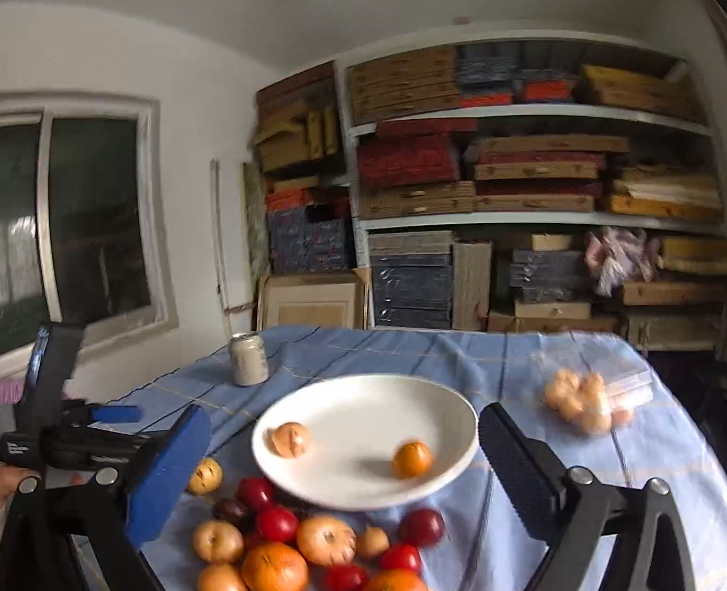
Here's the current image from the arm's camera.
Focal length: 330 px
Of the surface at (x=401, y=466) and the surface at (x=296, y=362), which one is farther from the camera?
the surface at (x=296, y=362)

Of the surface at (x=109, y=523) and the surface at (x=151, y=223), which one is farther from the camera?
the surface at (x=151, y=223)

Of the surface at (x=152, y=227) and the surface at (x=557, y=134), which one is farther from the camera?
the surface at (x=152, y=227)

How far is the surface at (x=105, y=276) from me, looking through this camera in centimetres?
113.9 cm

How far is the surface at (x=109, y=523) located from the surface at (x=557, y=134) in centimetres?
162.3 cm

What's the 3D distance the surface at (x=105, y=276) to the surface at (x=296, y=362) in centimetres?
116.7 cm

